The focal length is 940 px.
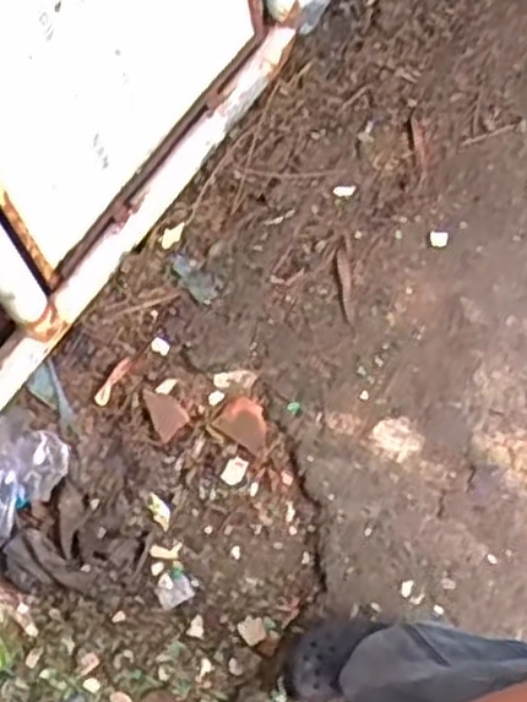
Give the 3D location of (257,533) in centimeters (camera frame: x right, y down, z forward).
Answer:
(-0.8, 25.7, 131.2)

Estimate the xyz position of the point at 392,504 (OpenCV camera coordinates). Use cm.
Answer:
(18.1, 21.5, 131.5)

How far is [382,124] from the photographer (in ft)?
4.834

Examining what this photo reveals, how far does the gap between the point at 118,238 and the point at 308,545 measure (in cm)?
51.0

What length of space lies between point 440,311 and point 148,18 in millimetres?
586

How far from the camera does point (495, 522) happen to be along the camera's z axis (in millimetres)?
1335

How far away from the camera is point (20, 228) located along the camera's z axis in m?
1.162

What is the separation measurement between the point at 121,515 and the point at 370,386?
0.401m

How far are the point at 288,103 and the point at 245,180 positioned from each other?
149mm

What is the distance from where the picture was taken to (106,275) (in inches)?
52.57

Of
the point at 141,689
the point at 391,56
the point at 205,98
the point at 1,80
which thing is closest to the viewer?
the point at 1,80

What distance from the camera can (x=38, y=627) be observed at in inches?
48.74

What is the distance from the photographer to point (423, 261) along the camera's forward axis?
4.681ft

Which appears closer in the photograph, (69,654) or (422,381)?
(69,654)

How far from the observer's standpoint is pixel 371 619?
1.271m

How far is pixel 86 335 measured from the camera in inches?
52.16

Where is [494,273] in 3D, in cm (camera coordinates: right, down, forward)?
(34.9, -11.6, 143.7)

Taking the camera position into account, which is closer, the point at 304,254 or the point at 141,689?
the point at 141,689

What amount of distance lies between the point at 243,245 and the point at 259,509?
38.9cm

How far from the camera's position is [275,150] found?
1433mm

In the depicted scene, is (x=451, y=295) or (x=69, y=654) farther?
(x=451, y=295)

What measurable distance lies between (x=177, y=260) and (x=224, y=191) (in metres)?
0.128

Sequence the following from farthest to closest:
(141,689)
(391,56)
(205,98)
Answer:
(391,56) > (205,98) > (141,689)
